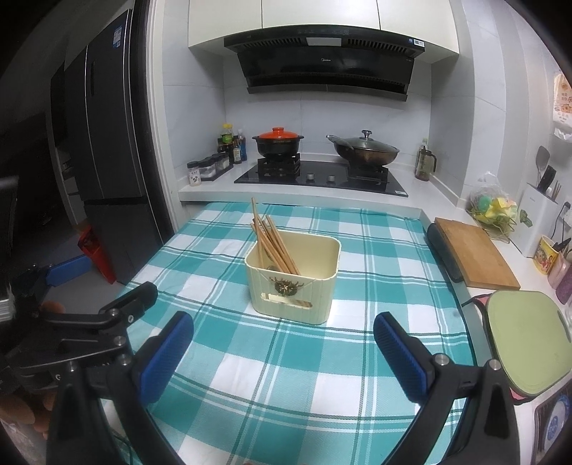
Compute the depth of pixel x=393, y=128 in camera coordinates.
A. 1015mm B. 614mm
A
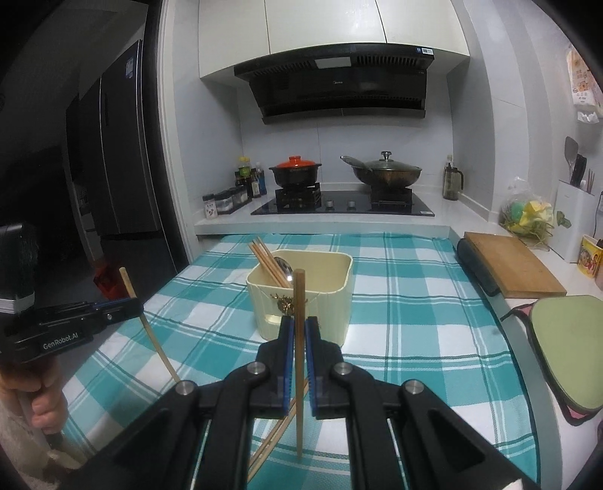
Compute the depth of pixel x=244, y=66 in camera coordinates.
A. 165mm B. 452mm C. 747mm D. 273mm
C
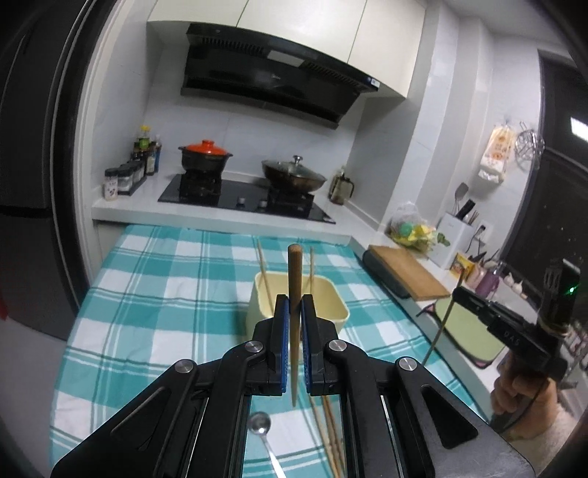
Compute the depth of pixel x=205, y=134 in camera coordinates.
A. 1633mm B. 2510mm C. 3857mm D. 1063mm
D
